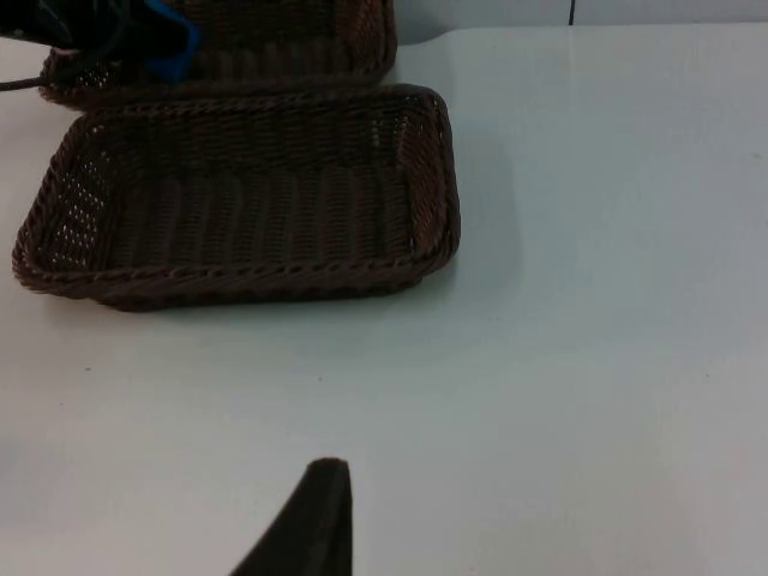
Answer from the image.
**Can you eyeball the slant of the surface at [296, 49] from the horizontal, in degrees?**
1

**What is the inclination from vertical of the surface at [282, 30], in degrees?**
14

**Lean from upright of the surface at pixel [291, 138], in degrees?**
15

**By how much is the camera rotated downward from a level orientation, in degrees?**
48

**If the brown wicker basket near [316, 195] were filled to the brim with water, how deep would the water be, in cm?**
5.2

